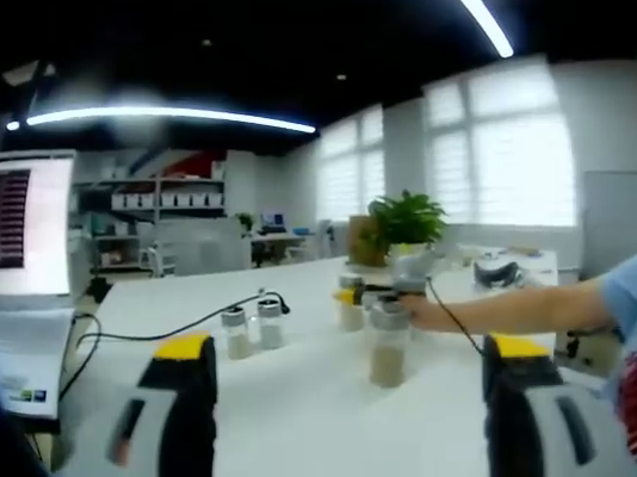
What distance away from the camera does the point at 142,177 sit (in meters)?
4.053

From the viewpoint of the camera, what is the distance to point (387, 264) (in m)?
1.178

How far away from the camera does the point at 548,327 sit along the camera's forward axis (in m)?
0.245

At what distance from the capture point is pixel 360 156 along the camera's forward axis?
11.857ft

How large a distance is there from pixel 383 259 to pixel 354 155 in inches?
114.33

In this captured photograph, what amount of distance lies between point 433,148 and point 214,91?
3137 millimetres

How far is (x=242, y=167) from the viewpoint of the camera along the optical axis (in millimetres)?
5152

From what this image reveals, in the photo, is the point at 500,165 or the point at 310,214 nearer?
the point at 500,165

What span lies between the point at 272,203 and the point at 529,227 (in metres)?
4.864

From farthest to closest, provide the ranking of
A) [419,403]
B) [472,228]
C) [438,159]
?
[438,159], [472,228], [419,403]

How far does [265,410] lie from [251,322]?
31.3cm

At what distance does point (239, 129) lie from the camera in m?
4.843

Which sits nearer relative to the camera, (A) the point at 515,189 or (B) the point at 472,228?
(A) the point at 515,189

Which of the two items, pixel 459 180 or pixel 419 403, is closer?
pixel 419 403

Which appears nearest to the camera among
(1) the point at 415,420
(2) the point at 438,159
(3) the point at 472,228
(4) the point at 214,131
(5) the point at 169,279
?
(1) the point at 415,420

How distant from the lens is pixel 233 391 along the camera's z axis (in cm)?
30.1

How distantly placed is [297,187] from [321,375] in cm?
495.7

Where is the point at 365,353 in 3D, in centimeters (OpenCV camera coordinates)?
(8.1, 21.1, 41.5)

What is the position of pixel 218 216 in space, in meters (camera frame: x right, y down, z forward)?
(-2.061, -0.434, 4.831)

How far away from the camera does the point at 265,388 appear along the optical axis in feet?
1.043

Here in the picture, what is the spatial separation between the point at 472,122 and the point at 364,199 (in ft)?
6.314

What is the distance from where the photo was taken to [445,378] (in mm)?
303

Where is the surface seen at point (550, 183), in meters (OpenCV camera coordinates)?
(2.087, -0.495, 1.480)
